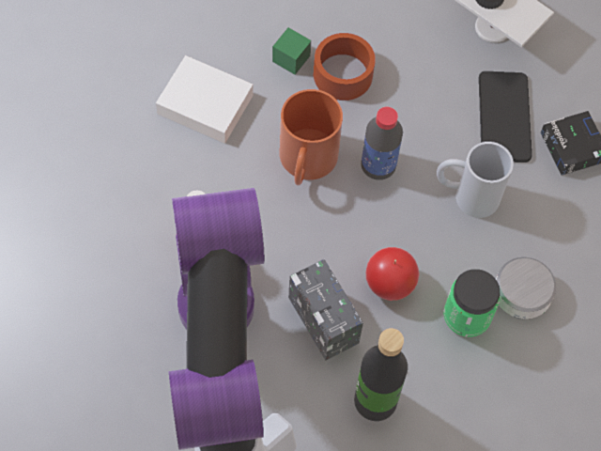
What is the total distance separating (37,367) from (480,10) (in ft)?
2.81

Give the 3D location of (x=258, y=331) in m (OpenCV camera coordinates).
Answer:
(-0.059, 0.149, 1.841)

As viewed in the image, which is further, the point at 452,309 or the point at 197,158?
the point at 197,158

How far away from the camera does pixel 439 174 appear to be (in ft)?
6.22

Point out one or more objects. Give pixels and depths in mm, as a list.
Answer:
- mug (310, 124): 1973 mm
- can (525, 287): 1846 mm

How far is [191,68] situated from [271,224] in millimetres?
279

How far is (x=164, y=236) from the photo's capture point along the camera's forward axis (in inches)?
74.87

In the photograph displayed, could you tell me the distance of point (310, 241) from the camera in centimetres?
190.6

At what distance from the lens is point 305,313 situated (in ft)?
5.93

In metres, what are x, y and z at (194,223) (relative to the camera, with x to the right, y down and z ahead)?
(-0.110, -0.002, 1.360)

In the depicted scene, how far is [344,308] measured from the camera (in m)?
1.77

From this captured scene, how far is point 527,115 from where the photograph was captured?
2.00 meters

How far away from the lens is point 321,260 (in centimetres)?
180.5

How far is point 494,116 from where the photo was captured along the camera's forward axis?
200.0 cm

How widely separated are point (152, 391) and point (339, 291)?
0.29 m

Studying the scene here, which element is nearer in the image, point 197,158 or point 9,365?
point 9,365

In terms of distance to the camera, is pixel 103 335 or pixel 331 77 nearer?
pixel 103 335

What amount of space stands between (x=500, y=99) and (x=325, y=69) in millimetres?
274
